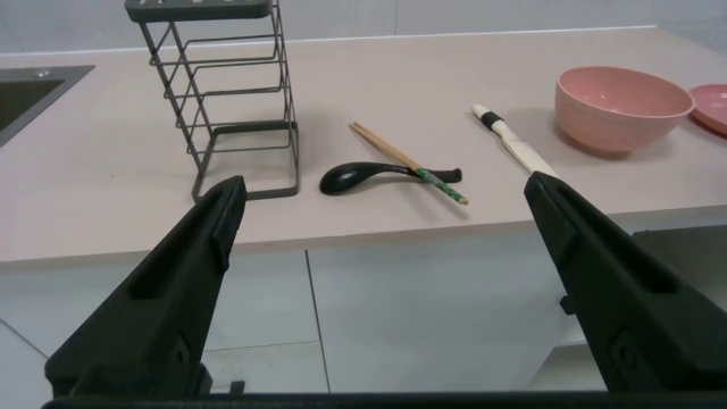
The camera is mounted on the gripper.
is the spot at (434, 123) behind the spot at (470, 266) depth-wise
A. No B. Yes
B
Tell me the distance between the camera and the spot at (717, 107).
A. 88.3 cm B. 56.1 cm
B
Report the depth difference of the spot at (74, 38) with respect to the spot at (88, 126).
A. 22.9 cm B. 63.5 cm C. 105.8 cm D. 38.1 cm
A
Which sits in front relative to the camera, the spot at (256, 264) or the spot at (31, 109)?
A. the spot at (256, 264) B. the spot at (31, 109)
A
